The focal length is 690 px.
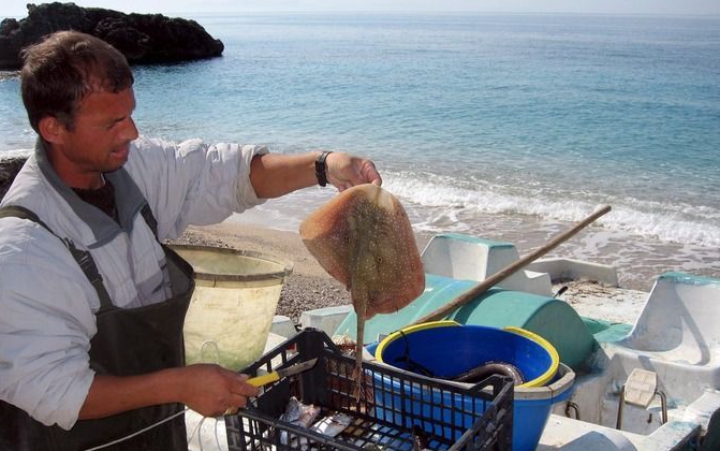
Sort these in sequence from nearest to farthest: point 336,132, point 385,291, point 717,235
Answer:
point 385,291 < point 717,235 < point 336,132

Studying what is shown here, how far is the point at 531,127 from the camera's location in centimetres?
2390

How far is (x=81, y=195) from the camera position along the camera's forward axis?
2339 mm

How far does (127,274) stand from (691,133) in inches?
935

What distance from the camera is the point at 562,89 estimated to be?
105 feet

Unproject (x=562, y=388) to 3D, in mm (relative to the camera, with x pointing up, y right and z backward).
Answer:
(-673, 840, -2867)

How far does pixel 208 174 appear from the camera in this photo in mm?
2797

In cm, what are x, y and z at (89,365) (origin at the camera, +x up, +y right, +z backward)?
(-45, -87, -222)

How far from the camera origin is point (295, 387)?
273cm

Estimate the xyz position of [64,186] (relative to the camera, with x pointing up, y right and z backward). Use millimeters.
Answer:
(125, -938, -2202)

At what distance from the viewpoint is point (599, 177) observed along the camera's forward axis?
17261 mm

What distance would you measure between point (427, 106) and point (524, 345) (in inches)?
1025

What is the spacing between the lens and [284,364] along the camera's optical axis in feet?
8.64

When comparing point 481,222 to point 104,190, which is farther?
point 481,222

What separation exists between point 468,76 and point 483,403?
37.2m

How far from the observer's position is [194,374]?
81.4 inches

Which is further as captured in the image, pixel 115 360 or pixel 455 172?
pixel 455 172

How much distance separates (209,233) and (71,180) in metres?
10.4

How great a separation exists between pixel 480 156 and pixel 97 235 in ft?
59.3

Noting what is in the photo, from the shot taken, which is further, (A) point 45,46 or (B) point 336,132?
(B) point 336,132

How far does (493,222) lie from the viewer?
13.6 metres

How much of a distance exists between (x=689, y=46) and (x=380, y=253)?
60.1m

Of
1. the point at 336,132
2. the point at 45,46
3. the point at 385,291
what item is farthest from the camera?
the point at 336,132
